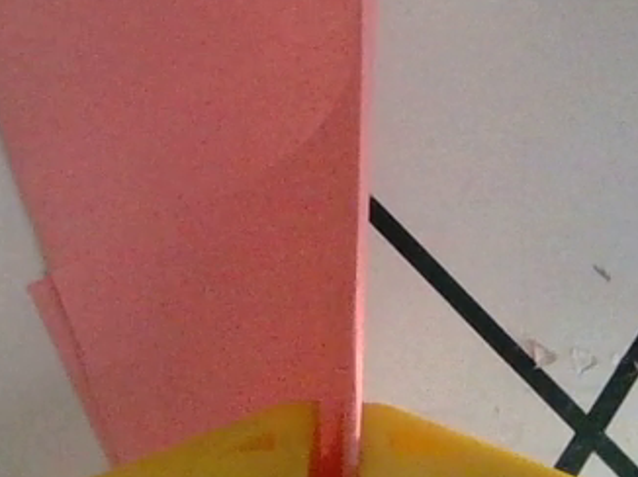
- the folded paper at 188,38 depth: 12.5cm
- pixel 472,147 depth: 13.9cm
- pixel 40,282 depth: 10.9cm
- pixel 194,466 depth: 7.7cm
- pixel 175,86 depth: 12.2cm
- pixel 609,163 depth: 14.8cm
